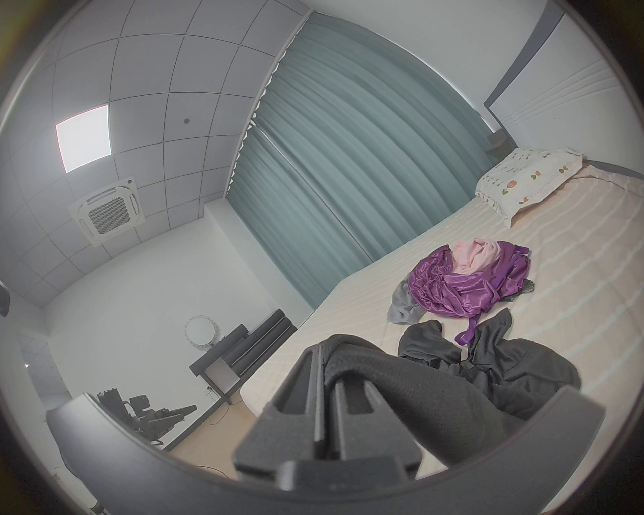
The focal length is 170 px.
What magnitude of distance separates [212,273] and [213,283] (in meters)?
0.19

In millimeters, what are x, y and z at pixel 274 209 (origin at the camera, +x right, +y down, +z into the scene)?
(-711, -732, 2515)

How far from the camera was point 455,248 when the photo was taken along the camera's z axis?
49.1 centimetres

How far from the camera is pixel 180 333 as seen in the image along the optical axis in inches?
81.96

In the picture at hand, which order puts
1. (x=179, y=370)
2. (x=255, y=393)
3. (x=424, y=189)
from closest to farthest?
(x=255, y=393) < (x=424, y=189) < (x=179, y=370)

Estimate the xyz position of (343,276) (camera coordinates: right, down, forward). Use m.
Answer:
(0.300, 0.252, 2.372)

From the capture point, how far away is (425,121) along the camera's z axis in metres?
1.08

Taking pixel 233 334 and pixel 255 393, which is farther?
pixel 233 334

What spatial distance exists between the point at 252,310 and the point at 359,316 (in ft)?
8.40

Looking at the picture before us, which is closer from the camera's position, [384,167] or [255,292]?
[384,167]

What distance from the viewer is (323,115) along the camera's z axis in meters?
1.49

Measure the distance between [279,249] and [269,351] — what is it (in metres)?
1.64

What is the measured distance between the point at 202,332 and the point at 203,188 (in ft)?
7.75

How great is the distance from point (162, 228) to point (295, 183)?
253.1cm

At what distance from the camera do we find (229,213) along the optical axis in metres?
3.04

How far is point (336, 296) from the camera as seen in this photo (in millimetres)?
1479

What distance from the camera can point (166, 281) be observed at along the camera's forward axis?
2.26m

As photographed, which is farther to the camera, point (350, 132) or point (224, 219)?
point (224, 219)

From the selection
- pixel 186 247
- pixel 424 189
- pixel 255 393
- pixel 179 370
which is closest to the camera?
pixel 255 393

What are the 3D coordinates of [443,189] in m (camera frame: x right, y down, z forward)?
(1.058, -0.592, 1.261)

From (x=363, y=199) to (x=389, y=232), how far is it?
434 mm

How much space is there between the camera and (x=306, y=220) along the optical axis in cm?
227.3

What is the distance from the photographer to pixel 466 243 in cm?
43.8
